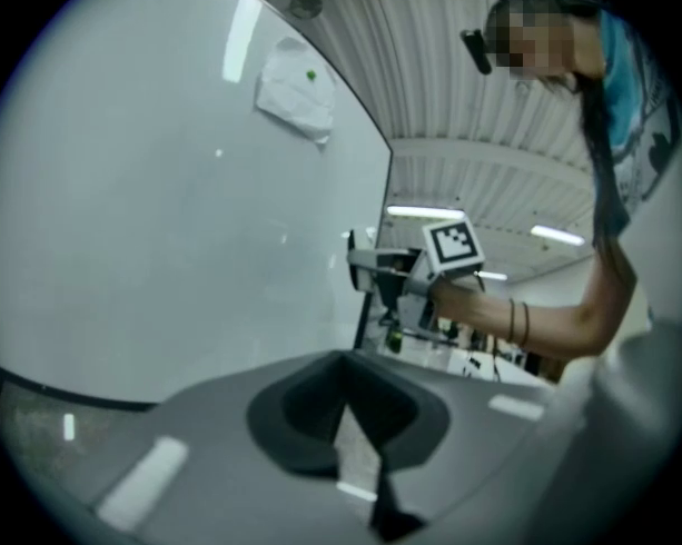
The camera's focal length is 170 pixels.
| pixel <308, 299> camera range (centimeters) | 35.6 |
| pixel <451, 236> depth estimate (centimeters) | 19.3 |
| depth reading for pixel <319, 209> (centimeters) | 35.3 |
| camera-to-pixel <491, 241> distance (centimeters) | 296.3 |
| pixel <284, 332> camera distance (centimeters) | 31.5 |
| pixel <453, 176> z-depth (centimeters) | 189.4 |
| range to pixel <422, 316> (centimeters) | 21.1 |
